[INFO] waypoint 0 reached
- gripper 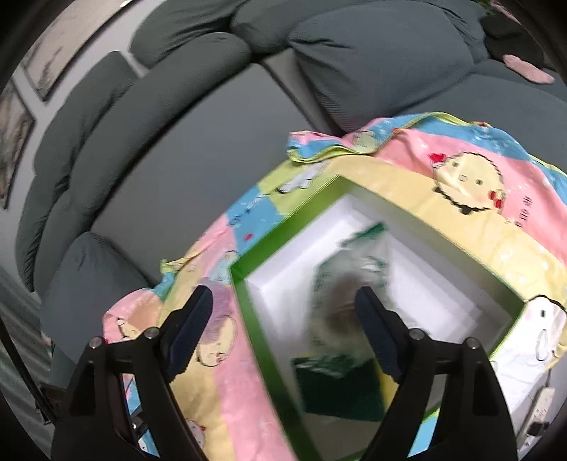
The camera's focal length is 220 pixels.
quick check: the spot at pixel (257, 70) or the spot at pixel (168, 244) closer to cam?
the spot at pixel (257, 70)
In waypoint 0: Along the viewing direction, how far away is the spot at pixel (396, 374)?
6.0 centimetres
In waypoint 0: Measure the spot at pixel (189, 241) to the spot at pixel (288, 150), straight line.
40.2 centimetres
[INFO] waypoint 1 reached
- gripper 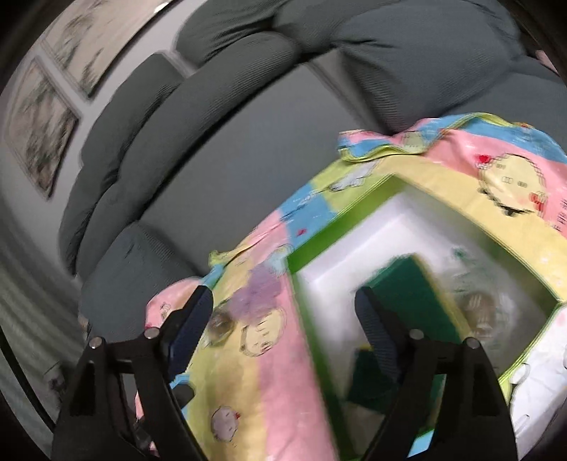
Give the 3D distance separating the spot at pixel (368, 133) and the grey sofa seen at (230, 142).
39.4 centimetres
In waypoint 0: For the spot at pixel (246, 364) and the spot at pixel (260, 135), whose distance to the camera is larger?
the spot at pixel (260, 135)
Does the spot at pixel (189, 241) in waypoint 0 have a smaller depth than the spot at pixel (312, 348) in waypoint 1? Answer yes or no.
no
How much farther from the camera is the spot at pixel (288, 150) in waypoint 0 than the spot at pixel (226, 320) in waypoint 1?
9.9 centimetres
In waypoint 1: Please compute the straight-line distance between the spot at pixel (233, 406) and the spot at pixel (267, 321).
17.2 centimetres
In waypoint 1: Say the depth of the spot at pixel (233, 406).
26.7 centimetres
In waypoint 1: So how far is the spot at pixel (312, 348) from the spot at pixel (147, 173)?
67.4 centimetres
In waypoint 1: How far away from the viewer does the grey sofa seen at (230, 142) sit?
58.9 centimetres
